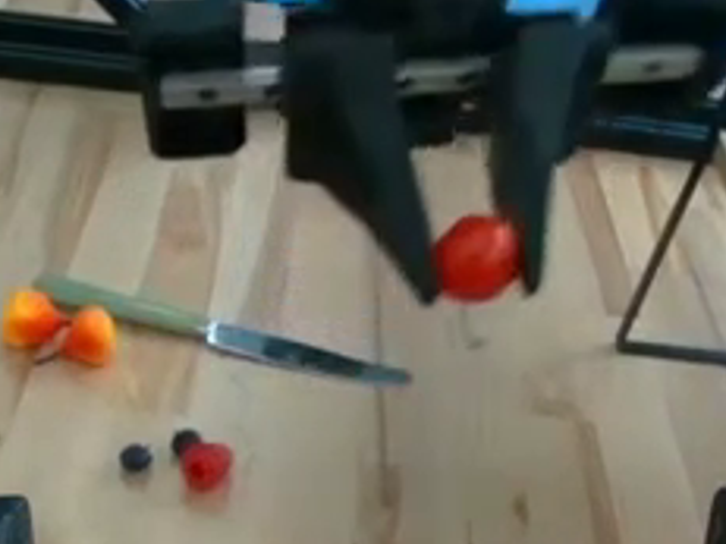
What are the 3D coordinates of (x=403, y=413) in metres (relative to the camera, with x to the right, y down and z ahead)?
(0.021, 0.076, 0.545)

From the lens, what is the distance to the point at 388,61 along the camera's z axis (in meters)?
0.297

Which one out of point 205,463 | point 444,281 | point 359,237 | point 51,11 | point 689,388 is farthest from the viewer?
point 51,11

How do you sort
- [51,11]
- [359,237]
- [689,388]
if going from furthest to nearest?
1. [51,11]
2. [359,237]
3. [689,388]

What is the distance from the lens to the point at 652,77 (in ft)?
1.098

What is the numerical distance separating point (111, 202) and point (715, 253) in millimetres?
402

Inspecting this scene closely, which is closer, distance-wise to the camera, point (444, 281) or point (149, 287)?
point (444, 281)

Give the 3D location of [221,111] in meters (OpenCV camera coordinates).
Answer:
(-0.045, -0.050, 0.330)

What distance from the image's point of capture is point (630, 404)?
57.8 centimetres

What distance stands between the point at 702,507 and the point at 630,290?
0.178m

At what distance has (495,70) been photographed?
1.051 feet

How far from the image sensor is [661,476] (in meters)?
0.536

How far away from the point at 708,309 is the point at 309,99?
1.404ft

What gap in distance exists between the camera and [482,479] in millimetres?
516

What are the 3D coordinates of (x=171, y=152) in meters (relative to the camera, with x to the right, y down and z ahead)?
(-0.062, -0.038, 0.332)

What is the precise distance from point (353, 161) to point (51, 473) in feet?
0.857

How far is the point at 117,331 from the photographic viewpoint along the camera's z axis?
0.564 meters

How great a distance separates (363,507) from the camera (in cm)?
48.9

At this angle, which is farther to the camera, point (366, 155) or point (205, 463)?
point (205, 463)

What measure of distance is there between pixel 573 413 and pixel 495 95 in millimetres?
289

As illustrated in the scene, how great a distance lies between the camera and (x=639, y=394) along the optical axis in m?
0.584

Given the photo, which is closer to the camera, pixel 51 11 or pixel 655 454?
pixel 655 454

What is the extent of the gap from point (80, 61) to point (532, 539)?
49.0 centimetres
